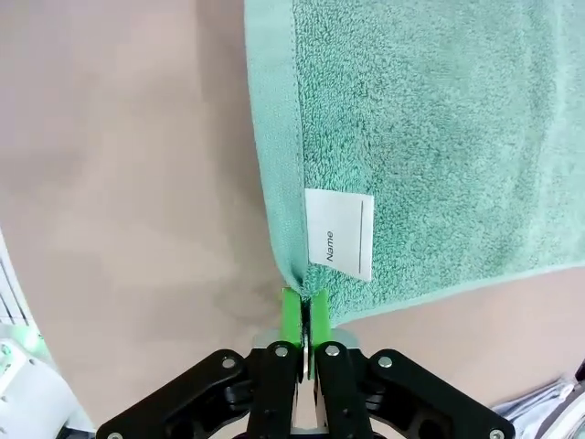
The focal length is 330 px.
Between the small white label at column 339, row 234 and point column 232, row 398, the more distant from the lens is the small white label at column 339, row 234.
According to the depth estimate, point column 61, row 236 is 5.9 inches from the camera.
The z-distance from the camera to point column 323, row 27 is 4.7 inches.
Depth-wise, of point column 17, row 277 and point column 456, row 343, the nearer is point column 17, row 277.
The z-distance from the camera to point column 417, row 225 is 6.3 inches.
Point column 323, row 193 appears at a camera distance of 5.4 inches.
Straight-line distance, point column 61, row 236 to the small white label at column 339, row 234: 5.8 inches.
